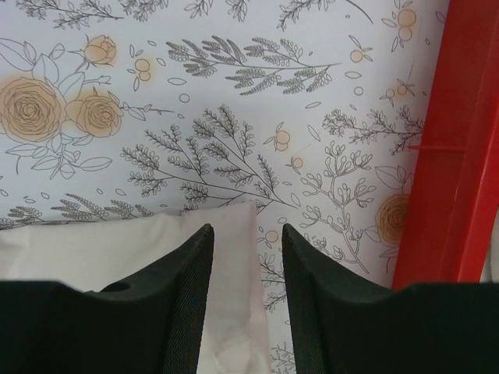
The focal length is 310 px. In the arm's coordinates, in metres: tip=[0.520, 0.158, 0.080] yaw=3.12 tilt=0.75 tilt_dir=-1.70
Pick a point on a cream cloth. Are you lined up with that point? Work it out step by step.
Cream cloth: at (93, 245)
Where the gripper would land if lowered vertically: (239, 208)
Gap right in the image ≈ -0.097 m
Gap up in the image ≈ -0.024 m
Image right, in the arm's axes = (cos(yaw), sin(yaw)) = (cos(3.12), sin(3.12)) = (-1.000, 0.022)
Image up, in the arm's axes = (-sin(yaw), cos(yaw)) = (-0.022, -1.000)
Move = gap right × image right + gap up × image up = -0.097 × (-1.000, 0.022) + (-0.024) × (-0.022, -1.000) = (0.098, 0.022) m
New position = tip + move = (0.520, 0.158) + (0.098, 0.022) = (0.618, 0.180) m
Distance to move = √(0.098² + 0.022²) = 0.100 m
Lined up (within 0.02 m)? 0.100 ≥ 0.02, so no
